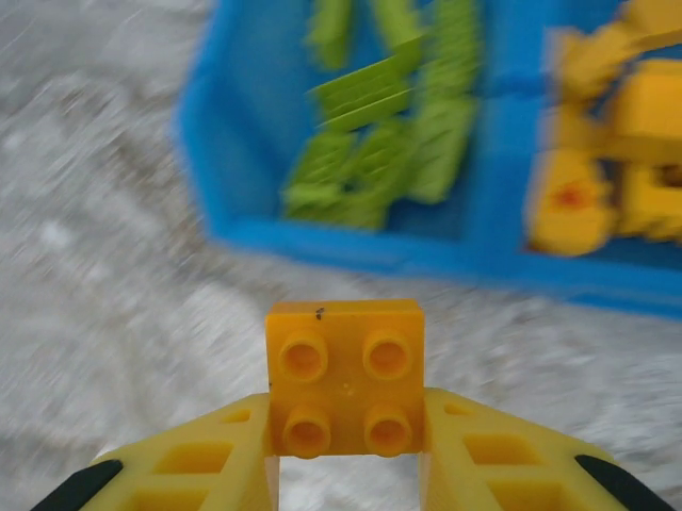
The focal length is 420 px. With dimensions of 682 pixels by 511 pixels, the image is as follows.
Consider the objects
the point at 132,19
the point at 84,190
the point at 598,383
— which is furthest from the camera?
the point at 132,19

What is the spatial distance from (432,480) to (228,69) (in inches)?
8.13

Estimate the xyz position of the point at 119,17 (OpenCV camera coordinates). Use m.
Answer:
(-0.210, -0.225, 0.388)

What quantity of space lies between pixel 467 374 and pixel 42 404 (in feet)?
0.944

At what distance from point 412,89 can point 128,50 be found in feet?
0.879

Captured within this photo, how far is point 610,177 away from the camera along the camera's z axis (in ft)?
0.804

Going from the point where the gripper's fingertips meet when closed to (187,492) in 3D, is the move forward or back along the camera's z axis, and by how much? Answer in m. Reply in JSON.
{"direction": "back", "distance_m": 0.035}

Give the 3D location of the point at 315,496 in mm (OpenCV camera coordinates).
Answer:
(-15, 139, 239)

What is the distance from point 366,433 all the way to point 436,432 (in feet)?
0.054

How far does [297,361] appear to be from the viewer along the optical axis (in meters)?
0.085

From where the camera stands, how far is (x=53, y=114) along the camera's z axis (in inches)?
14.44

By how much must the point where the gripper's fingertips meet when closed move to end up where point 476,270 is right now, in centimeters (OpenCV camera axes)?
(6.5, -2.8, 11.0)

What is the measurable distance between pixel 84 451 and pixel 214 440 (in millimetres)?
268

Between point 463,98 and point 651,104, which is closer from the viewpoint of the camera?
point 651,104

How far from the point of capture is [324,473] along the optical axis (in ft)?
0.792

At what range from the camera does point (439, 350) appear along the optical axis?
250 mm

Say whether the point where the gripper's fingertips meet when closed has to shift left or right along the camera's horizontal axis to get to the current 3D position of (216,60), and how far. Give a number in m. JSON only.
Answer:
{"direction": "left", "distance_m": 0.062}

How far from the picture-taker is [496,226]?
0.182 metres

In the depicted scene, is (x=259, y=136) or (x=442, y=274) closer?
(x=442, y=274)

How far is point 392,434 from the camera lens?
3.31 inches

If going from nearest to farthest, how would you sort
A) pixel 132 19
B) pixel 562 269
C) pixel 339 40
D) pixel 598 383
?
pixel 562 269, pixel 598 383, pixel 339 40, pixel 132 19

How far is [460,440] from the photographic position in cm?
6.9

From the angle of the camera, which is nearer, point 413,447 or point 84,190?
point 413,447

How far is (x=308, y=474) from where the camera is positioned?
0.243m

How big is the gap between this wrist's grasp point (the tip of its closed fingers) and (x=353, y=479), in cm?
17.2

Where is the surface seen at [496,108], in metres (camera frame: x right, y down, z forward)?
(0.061, -0.059, 0.165)

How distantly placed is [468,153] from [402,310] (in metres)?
0.206
